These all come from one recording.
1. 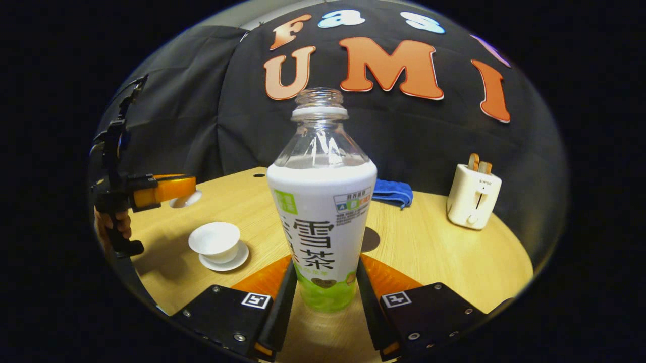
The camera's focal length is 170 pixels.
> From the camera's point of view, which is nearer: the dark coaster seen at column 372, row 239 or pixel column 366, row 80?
the dark coaster seen at column 372, row 239
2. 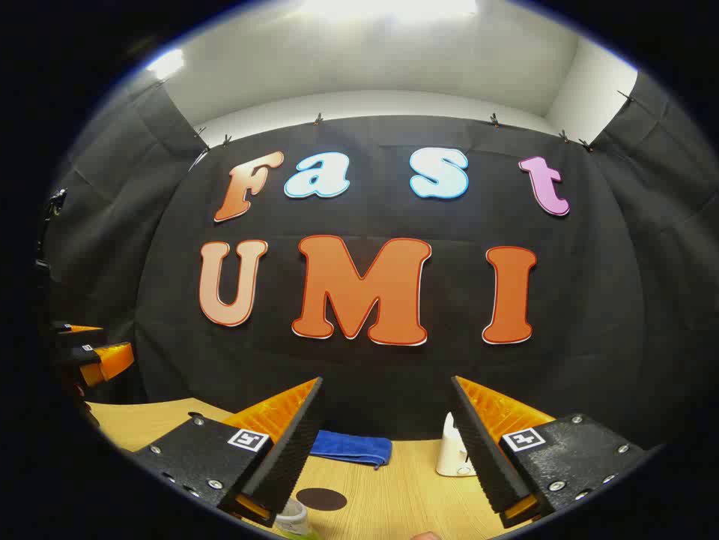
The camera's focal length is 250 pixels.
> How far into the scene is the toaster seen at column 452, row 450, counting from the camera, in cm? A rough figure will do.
about 29cm
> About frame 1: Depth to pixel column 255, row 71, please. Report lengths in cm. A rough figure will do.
about 52cm
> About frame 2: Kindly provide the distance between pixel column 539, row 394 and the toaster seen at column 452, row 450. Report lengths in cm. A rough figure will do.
about 32cm
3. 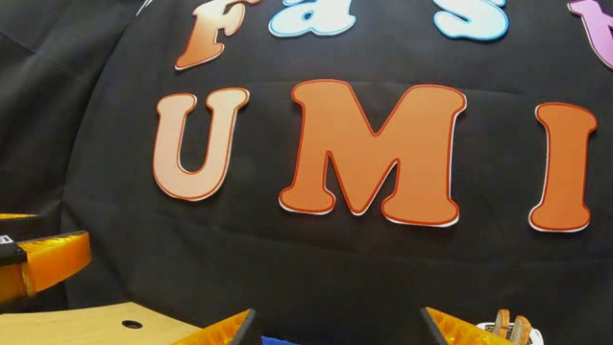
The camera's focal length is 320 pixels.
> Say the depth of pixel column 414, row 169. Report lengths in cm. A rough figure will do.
about 50cm
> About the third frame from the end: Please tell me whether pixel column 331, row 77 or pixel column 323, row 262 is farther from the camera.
pixel column 331, row 77
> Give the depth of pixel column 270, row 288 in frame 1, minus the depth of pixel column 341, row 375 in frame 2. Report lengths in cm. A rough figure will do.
-44cm
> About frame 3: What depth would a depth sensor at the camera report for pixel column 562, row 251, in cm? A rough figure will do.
about 39cm
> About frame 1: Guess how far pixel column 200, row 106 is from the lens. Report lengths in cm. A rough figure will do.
about 61cm
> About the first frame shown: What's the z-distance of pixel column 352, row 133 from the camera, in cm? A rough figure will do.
about 50cm
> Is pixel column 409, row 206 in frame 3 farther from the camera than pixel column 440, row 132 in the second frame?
no
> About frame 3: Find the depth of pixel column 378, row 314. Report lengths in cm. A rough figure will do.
about 49cm
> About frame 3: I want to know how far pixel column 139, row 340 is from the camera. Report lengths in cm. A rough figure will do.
about 47cm
